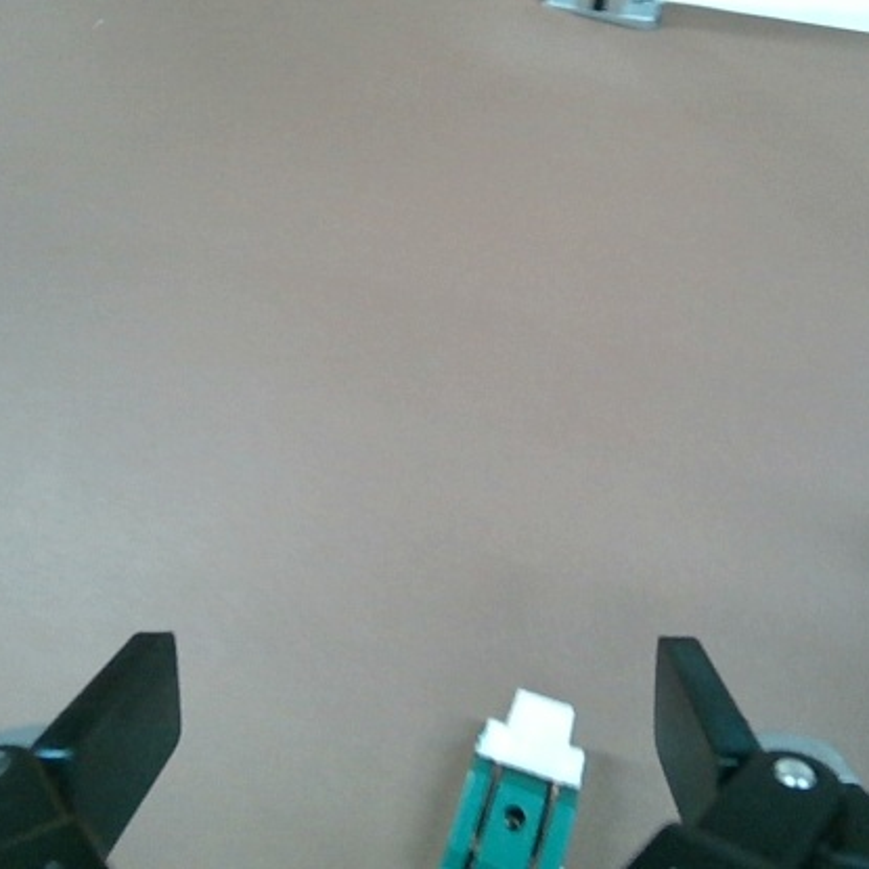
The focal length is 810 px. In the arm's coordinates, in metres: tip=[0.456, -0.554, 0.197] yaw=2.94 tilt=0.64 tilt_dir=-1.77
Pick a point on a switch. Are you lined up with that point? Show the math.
Switch: pixel (516, 805)
Going straight down, the gripper lands at: (448, 781)
Error right in the image ≈ 0.027 m
Error up in the image ≈ -0.012 m
Image right, in the arm's axes = (cos(yaw), sin(yaw)) = (cos(2.94), sin(2.94)) = (-0.980, 0.200)
Image up, in the arm's axes = (-sin(yaw), cos(yaw)) = (-0.200, -0.980)
Move = error right × image right + error up × image up = 0.027 × (-0.980, 0.200) + (-0.012) × (-0.200, -0.980) = (-0.024, 0.017) m
New position = tip + move = (0.456, -0.554) + (-0.024, 0.017) = (0.432, -0.537) m
Distance to move = √((-0.024)² + 0.017²) = 0.029 m
Lined up (within 0.02 m)? 0.029 ≥ 0.02, so no
